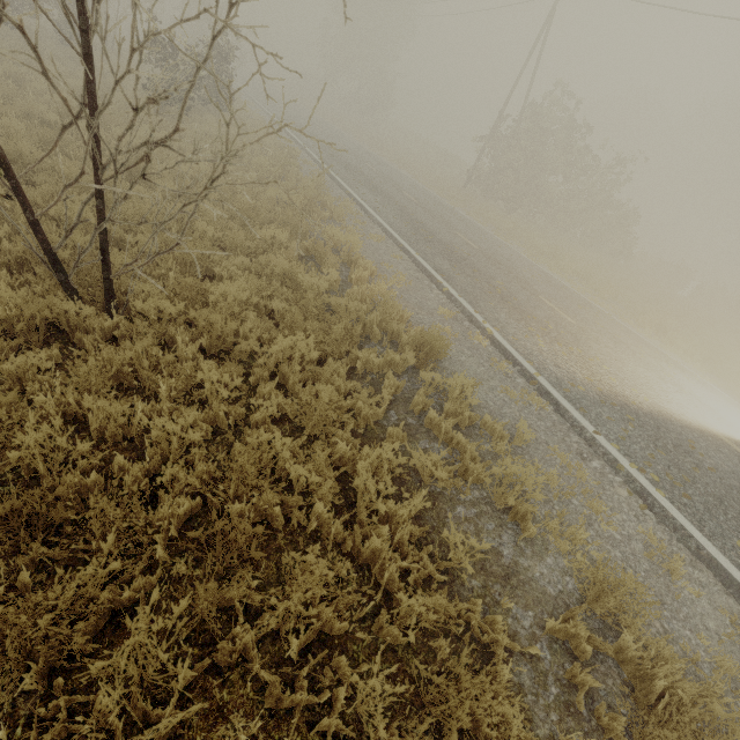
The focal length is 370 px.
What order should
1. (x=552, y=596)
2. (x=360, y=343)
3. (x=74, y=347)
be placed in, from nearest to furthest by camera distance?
(x=552, y=596)
(x=74, y=347)
(x=360, y=343)

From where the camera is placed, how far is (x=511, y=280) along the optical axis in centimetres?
1190

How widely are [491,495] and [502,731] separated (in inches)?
89.1

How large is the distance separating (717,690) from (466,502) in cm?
270

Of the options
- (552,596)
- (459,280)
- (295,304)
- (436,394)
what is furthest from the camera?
(459,280)

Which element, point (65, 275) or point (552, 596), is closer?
point (552, 596)

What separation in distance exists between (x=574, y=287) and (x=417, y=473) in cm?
1375

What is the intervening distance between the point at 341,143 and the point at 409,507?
26662 mm

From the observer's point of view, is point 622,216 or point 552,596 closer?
point 552,596

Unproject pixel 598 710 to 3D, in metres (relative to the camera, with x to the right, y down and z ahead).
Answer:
(1.92, 2.86, 3.11)

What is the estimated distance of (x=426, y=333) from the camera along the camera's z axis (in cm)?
656

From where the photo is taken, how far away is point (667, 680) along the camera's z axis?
3.21m

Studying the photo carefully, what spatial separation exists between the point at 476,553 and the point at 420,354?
118 inches

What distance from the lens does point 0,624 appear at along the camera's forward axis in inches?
82.5

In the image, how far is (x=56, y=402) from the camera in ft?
12.3

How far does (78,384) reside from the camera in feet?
13.8

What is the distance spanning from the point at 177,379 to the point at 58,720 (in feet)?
9.77

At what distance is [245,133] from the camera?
3.49 meters

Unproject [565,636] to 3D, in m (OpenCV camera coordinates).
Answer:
(1.84, 2.50, 3.47)

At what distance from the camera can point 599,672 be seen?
11.2 feet

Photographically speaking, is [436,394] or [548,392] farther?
[548,392]
